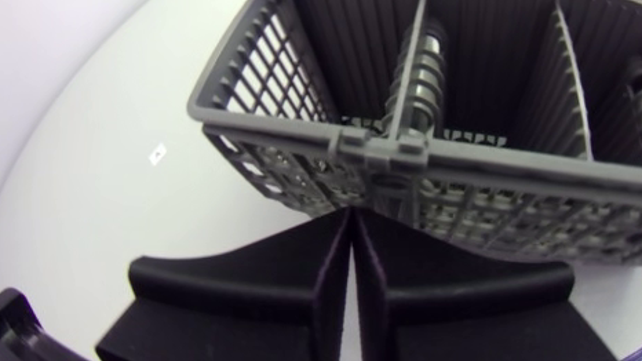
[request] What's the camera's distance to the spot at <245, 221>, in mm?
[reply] Around 201 millimeters
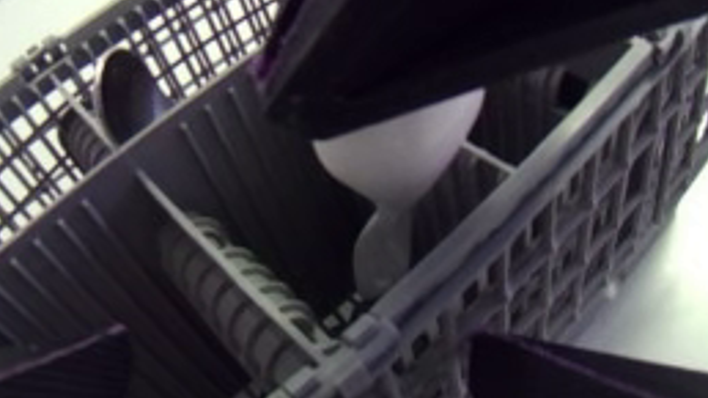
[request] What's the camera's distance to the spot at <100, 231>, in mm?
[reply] Around 154 millimeters
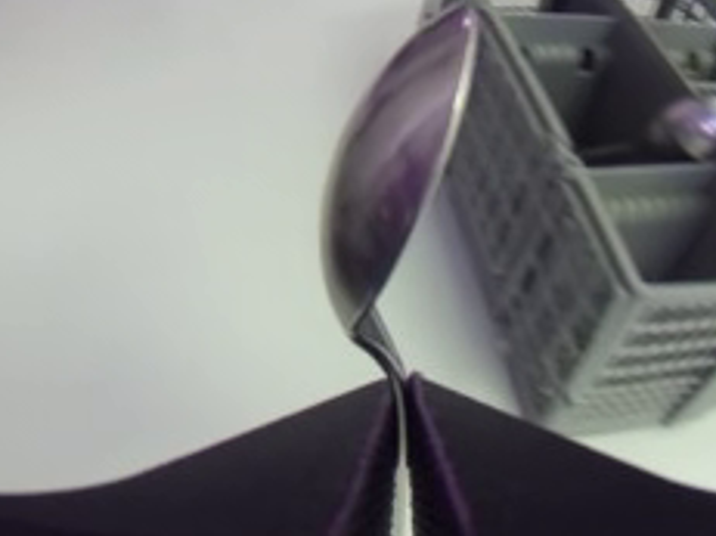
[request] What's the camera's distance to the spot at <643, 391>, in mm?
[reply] Around 258 millimeters
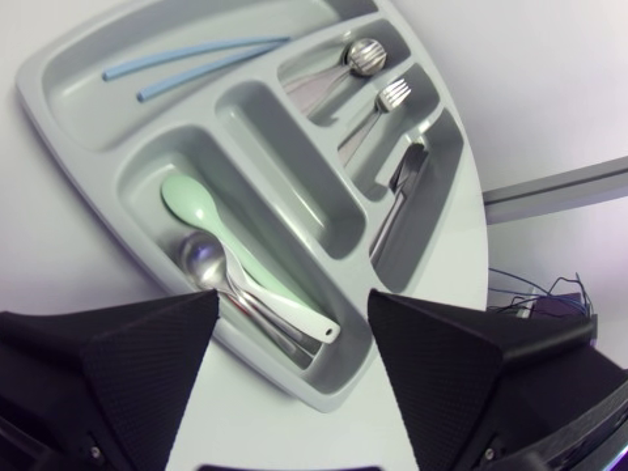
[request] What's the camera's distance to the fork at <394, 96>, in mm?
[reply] Around 317 millimeters
